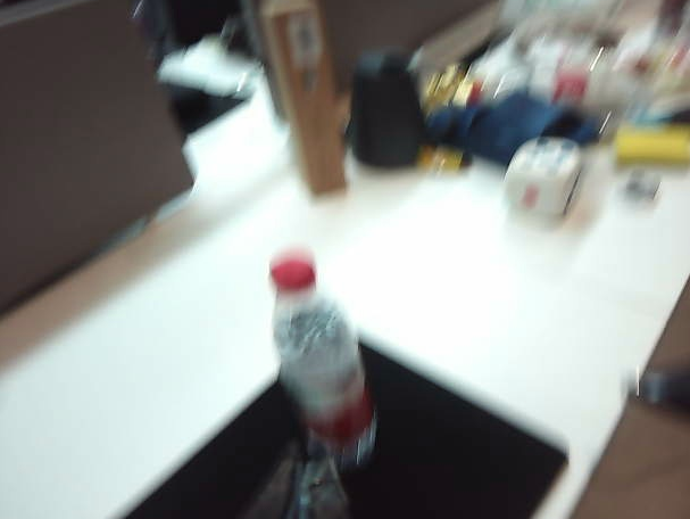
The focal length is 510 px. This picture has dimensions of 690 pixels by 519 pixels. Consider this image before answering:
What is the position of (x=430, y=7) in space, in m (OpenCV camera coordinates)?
(0.180, -0.532, 1.088)

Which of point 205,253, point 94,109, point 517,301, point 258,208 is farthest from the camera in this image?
point 258,208

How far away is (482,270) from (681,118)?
45.4cm

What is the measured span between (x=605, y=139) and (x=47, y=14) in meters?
0.794

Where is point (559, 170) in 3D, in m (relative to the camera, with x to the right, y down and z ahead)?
(0.268, -0.111, 0.641)

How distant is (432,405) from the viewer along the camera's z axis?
505 millimetres

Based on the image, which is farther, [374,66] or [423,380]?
[374,66]

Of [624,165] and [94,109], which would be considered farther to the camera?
[624,165]

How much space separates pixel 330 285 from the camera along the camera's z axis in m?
0.665

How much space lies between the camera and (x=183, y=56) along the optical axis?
4.722ft

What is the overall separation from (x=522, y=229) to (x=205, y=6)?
182.2 cm

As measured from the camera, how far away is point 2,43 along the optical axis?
0.573 meters

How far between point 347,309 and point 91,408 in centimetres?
30.1

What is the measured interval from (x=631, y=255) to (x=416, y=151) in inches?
14.29

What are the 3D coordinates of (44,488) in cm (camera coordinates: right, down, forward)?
(-28.7, 22.0, 50.2)

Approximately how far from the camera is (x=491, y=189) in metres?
0.778

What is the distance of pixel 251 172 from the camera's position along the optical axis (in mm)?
922

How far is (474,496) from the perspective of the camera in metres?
0.432

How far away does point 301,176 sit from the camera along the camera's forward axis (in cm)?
88.4

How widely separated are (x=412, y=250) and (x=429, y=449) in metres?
0.290

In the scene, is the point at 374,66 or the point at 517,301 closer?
the point at 517,301

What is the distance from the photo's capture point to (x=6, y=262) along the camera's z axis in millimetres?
668

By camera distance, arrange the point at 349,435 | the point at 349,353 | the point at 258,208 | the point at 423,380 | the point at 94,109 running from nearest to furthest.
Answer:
the point at 349,353 < the point at 349,435 < the point at 423,380 < the point at 94,109 < the point at 258,208
